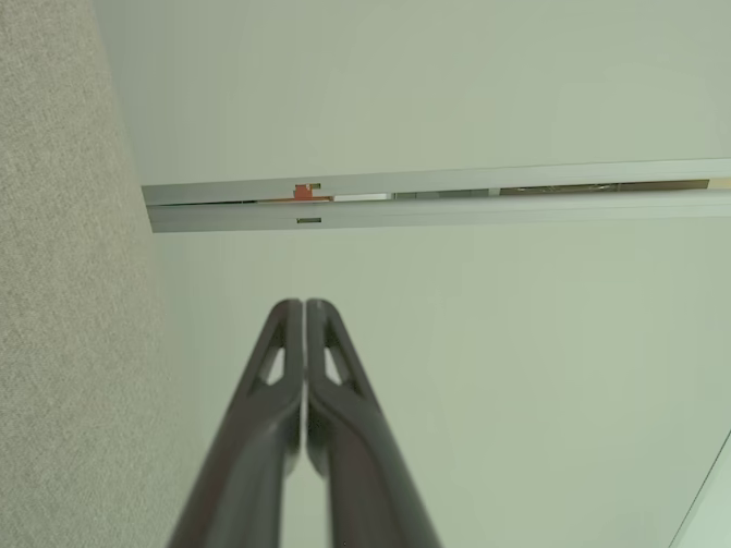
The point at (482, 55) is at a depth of 26.0 in.
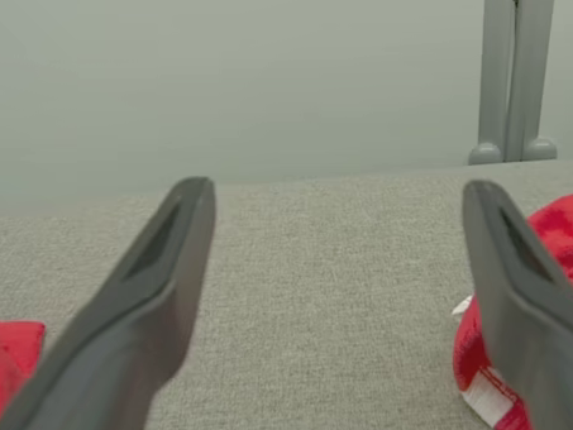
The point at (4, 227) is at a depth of 17.8 in.
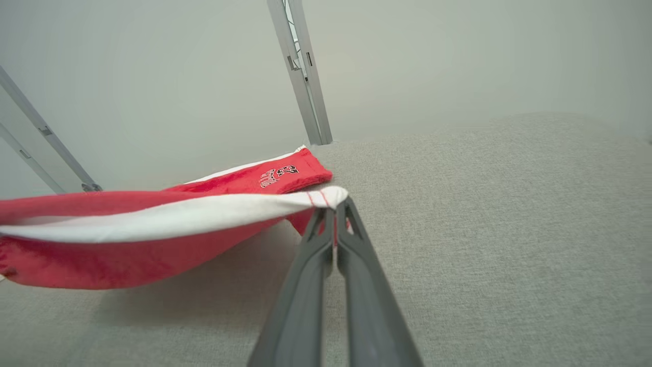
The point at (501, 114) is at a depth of 27.1 in.
